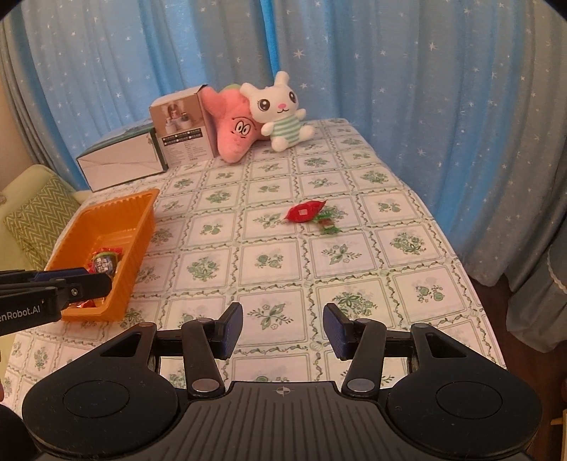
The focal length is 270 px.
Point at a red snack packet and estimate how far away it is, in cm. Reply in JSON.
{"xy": [304, 212], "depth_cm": 40.6}
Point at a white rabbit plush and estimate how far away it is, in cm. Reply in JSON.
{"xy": [274, 104], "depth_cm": 53.8}
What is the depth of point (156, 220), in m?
0.481
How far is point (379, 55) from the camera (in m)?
0.601
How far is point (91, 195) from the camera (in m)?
0.639
